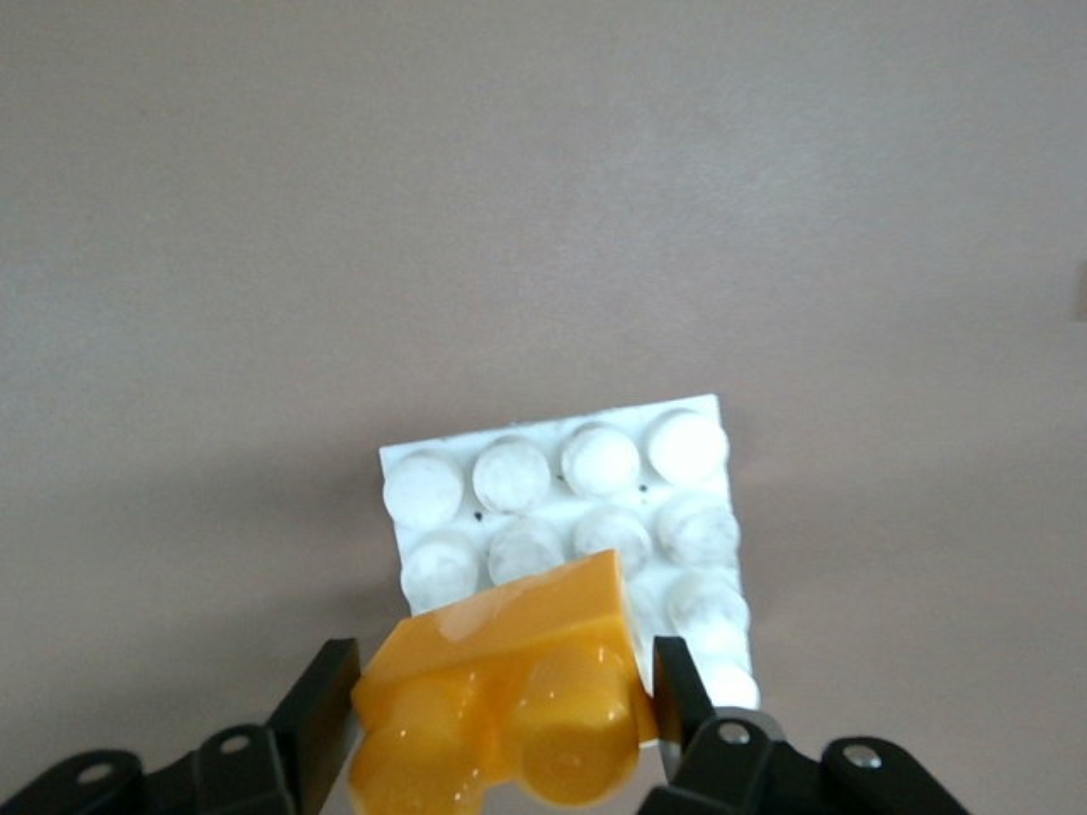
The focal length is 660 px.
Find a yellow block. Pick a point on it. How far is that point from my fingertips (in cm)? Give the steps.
Where the fingertips would meet: at (507, 663), depth ≈ 16.4 cm
Yellow block: at (503, 696), depth ≈ 13.9 cm
Ahead = object depth - fingertip depth = 13.9 - 16.4 = -2.5 cm
Right of the fingertips ≈ 0.1 cm
Down from the fingertips ≈ -0.3 cm
Straight-line distance = √(ahead² + right² + down²) = √((-2.5)² + 0.1² + (-0.3)²) = 2.5 cm
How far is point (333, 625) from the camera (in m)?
0.25
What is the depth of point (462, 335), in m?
0.24
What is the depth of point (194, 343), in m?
0.24
